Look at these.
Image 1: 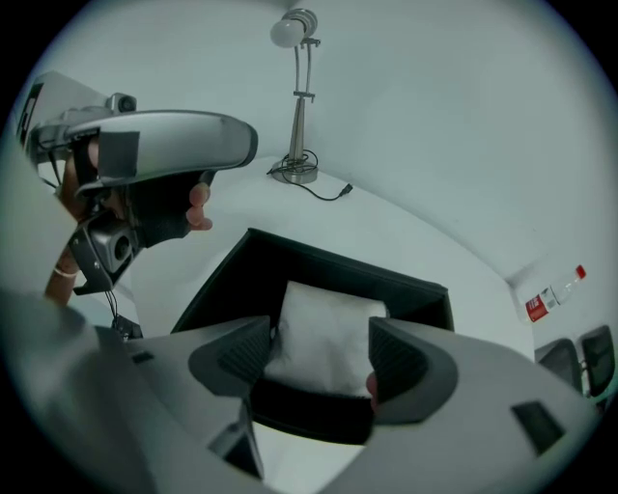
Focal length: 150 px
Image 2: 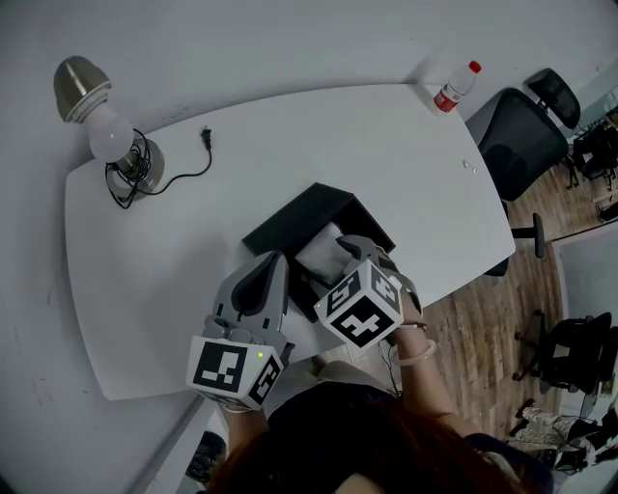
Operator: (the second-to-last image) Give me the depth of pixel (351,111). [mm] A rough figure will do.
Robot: ~349 mm
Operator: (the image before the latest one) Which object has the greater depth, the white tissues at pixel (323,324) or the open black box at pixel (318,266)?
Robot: the open black box
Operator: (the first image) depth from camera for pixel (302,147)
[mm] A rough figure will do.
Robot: ~388 mm
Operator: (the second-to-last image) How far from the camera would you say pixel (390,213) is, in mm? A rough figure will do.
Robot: ~361 mm
